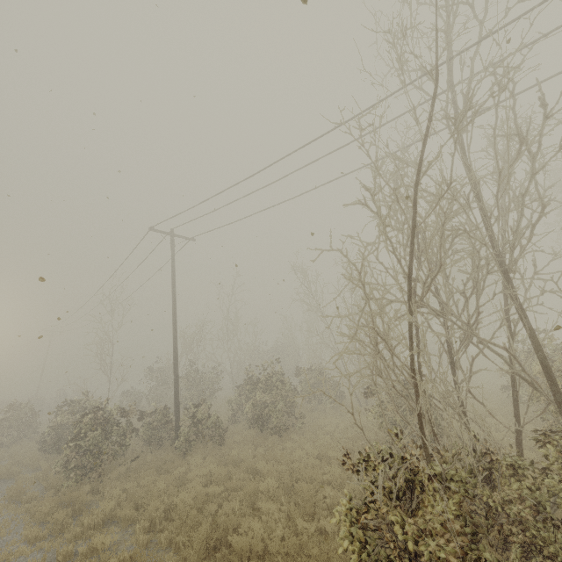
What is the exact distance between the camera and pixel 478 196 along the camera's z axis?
265 inches

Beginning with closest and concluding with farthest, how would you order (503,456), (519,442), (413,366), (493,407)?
(413,366)
(503,456)
(519,442)
(493,407)

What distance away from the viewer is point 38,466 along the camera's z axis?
1524 cm

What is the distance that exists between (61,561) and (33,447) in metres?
16.9

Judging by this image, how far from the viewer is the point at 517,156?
242 inches

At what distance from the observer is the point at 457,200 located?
5652 mm

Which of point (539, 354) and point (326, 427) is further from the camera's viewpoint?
point (326, 427)

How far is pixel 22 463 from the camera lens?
1583cm

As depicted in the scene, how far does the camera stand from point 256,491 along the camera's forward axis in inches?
352

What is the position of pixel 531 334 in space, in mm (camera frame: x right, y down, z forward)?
(5207, 1103, 5836)

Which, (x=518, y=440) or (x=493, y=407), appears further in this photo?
(x=493, y=407)

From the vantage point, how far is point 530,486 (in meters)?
4.79

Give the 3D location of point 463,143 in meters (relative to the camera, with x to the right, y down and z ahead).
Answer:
(4.64, -3.50, 7.16)

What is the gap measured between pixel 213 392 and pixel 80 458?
11.5 m

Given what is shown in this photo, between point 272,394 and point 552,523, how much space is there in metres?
12.1

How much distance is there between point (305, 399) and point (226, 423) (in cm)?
575

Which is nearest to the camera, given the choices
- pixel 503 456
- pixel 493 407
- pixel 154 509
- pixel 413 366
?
pixel 413 366

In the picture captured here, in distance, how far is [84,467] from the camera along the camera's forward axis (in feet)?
42.3

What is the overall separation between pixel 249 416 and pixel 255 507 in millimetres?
7548

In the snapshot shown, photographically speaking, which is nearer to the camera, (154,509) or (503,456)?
(503,456)

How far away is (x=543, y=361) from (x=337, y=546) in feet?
19.3

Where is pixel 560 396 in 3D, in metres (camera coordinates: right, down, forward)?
(5.49, 2.26, 5.51)

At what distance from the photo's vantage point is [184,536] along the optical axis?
7.22m
